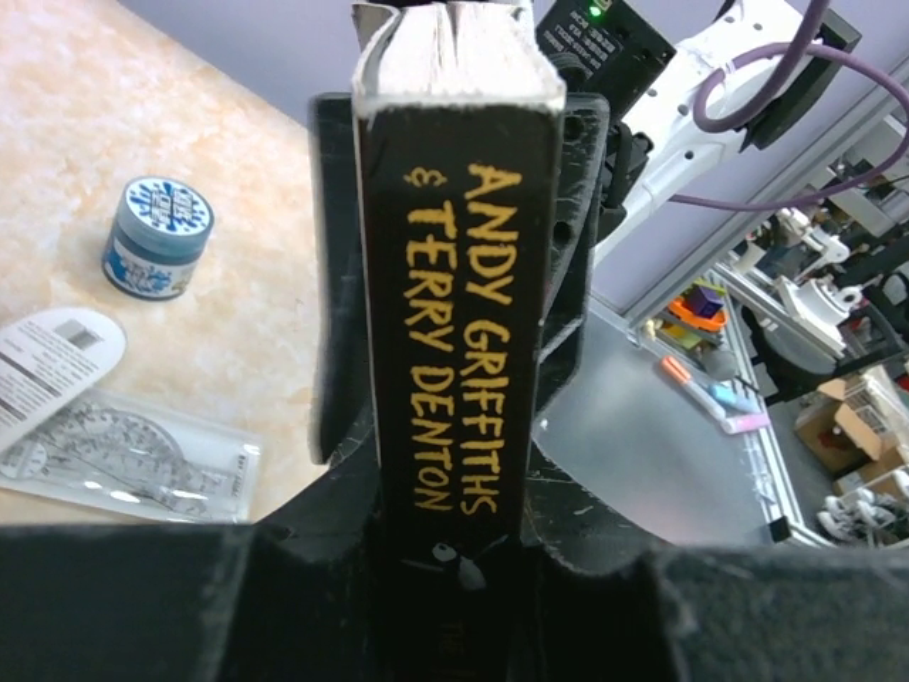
- Length of the small blue-lidded jar? (Unit: centimetres)
- ~9.1 centimeters
